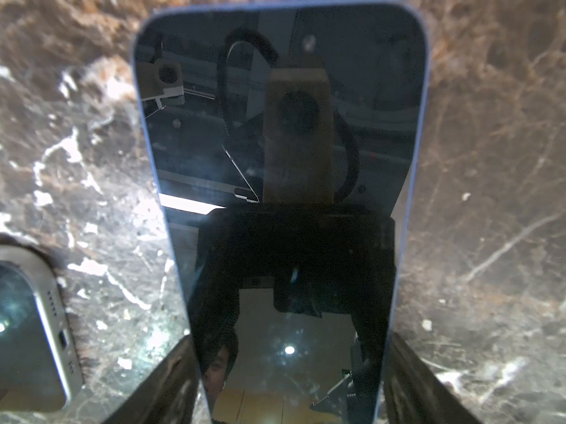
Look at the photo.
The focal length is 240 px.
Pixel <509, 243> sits 7.8 cm from the camera.
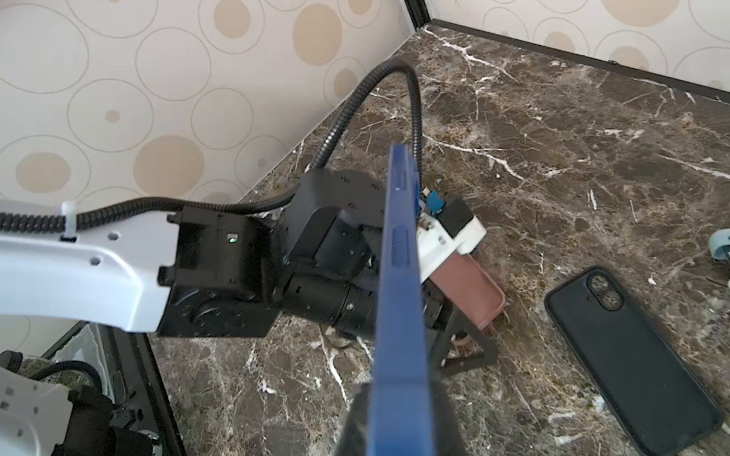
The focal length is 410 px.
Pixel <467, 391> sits 41.3 cm from the camera.
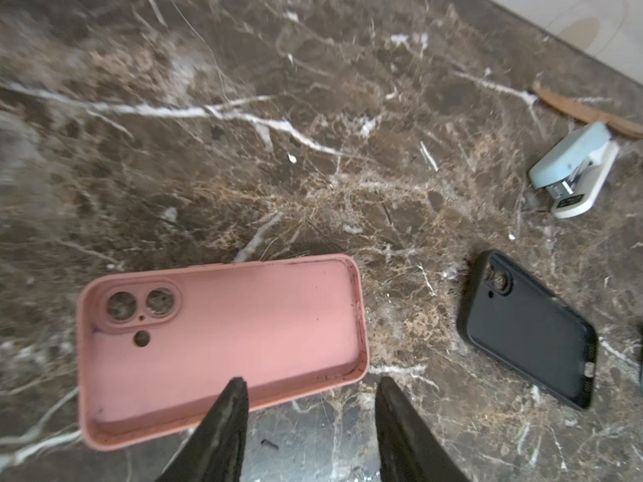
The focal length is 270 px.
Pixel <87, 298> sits 12.3 cm from the camera.
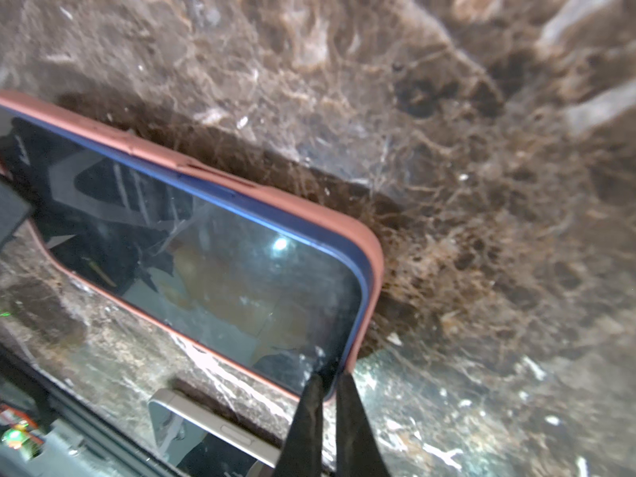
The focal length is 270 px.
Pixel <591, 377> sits 6.9 cm from the camera.
